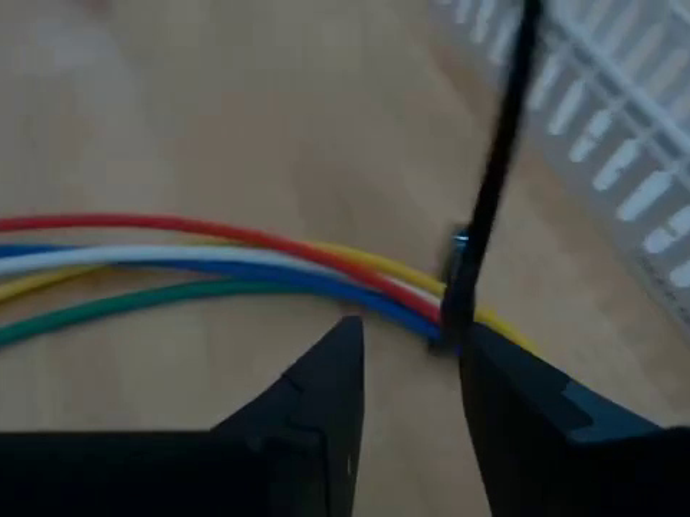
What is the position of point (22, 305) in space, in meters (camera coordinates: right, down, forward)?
(-0.103, 0.015, 0.154)

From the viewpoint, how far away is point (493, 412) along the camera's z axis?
80 millimetres

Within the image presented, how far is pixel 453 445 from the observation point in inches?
5.45

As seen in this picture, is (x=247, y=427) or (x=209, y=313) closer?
(x=247, y=427)

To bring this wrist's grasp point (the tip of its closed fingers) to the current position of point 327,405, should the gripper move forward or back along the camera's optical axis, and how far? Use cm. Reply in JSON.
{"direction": "back", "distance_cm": 4.2}

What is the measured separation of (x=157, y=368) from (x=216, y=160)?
0.268 feet

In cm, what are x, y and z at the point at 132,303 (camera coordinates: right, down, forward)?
(-6.8, 1.5, 15.4)

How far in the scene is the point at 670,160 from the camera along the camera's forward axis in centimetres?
13.9

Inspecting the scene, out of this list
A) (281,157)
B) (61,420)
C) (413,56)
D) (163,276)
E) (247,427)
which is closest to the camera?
(247,427)

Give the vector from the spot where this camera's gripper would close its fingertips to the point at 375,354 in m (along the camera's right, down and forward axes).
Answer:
(-0.005, 0.012, 0.042)

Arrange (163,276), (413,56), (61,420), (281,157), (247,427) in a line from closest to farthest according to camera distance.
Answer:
(247,427), (61,420), (163,276), (281,157), (413,56)

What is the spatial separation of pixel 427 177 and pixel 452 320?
0.200ft

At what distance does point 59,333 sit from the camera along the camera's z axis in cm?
15.0

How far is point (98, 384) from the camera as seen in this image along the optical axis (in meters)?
0.143

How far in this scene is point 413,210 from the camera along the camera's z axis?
0.580 ft

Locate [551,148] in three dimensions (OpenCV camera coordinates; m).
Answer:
(0.082, -0.044, 0.184)

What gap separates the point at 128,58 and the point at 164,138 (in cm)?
5.1

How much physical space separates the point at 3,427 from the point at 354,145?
0.148 meters

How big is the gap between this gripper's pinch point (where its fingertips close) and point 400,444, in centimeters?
4.7

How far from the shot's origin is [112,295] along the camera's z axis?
15.6cm

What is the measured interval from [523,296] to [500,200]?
0.134 ft

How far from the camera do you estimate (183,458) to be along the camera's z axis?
0.119ft

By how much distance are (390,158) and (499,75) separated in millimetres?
68

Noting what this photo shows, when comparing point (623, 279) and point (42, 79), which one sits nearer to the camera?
point (623, 279)

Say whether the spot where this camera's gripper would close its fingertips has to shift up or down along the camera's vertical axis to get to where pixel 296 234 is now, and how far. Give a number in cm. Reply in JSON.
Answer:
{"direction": "up", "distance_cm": 2.7}

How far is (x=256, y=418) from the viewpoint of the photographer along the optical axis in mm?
64
